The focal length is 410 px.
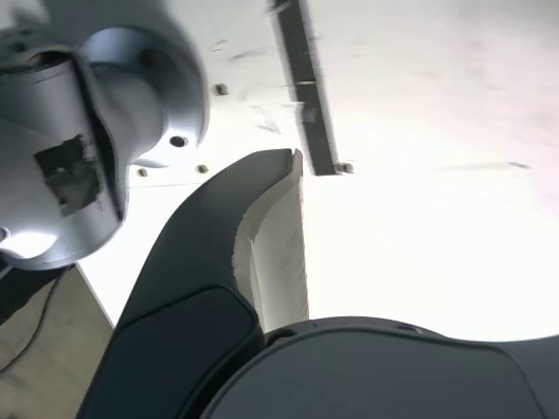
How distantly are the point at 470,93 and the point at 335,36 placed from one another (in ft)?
0.291

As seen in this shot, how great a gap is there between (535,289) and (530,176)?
9.6cm

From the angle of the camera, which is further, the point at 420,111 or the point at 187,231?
the point at 420,111

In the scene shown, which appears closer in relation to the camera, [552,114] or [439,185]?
[552,114]

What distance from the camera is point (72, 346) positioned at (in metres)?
2.338

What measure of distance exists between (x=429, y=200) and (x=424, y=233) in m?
0.029

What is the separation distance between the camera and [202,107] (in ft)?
0.970

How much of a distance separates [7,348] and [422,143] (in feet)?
9.421

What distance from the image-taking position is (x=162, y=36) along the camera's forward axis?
0.282m

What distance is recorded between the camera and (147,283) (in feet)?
0.255

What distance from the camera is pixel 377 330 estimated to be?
6.1 centimetres

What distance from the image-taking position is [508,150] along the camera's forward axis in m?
0.251

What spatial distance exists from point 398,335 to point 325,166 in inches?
9.61

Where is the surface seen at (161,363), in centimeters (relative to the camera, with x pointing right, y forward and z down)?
(-1.8, 6.4, 2.3)

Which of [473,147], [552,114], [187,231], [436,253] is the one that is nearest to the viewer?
[187,231]

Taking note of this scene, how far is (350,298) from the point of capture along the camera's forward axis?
36.1 centimetres

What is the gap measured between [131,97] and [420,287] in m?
0.255

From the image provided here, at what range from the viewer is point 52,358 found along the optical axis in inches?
95.26

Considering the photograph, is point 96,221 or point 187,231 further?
point 96,221

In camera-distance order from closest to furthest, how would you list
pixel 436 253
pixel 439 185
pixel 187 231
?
pixel 187 231
pixel 439 185
pixel 436 253

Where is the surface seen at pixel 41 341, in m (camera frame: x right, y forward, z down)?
(-1.323, 2.377, 0.734)

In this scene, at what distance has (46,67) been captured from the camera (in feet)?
0.630

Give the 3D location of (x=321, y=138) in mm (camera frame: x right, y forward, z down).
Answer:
(29, 286, -50)
